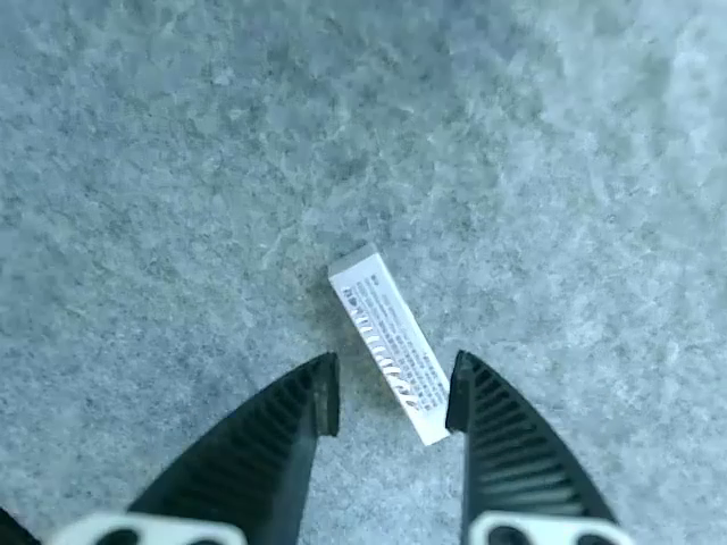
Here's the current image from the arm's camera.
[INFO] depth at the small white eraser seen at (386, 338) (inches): 5.6
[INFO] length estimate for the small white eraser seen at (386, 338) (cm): 6.1
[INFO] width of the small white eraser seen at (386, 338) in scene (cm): 1.5
